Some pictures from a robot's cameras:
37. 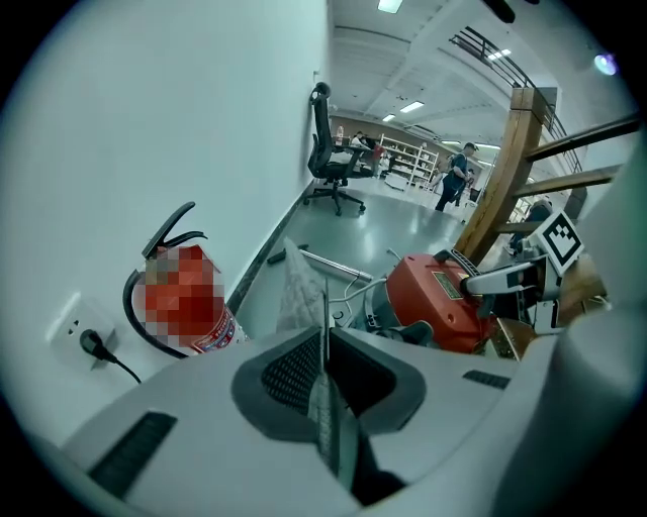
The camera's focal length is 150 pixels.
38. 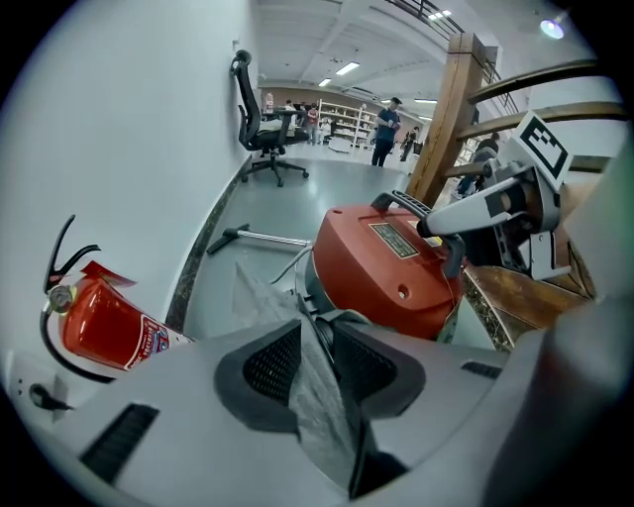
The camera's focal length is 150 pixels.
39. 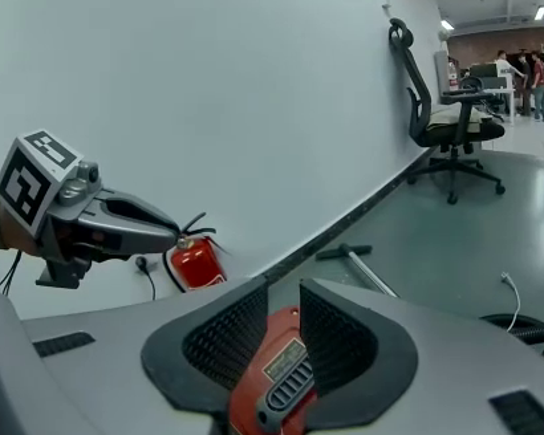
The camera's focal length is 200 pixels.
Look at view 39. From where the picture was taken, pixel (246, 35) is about 20 in away.
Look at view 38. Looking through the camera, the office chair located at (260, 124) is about 36 in away.
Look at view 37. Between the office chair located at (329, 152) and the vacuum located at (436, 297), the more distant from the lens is the office chair.
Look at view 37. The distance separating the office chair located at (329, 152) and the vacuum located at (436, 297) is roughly 54 in.
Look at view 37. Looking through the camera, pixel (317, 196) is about 62 in away.
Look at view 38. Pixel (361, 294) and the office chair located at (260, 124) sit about 55 in from each other.
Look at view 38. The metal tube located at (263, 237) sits 26 in from the camera.
